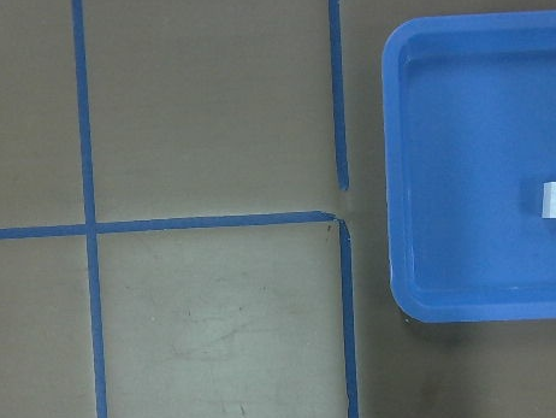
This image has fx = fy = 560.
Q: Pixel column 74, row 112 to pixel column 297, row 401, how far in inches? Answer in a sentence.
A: The distance from pixel column 74, row 112 to pixel column 297, row 401 is 13.7 inches.
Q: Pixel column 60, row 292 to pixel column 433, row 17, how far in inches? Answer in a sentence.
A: The distance from pixel column 60, row 292 to pixel column 433, row 17 is 16.9 inches.
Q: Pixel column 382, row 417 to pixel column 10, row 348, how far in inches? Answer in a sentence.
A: The distance from pixel column 382, row 417 to pixel column 10, row 348 is 14.4 inches.
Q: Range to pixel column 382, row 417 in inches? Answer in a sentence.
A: From where the picture was taken, pixel column 382, row 417 is about 20.3 inches away.
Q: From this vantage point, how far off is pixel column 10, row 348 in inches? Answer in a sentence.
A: From where the picture was taken, pixel column 10, row 348 is about 21.7 inches away.
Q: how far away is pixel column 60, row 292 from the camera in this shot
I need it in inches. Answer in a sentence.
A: The depth of pixel column 60, row 292 is 21.6 inches.
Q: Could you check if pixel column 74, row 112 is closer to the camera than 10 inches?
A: no
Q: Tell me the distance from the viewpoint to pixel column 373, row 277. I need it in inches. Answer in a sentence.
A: The z-distance from the camera to pixel column 373, row 277 is 20.4 inches.
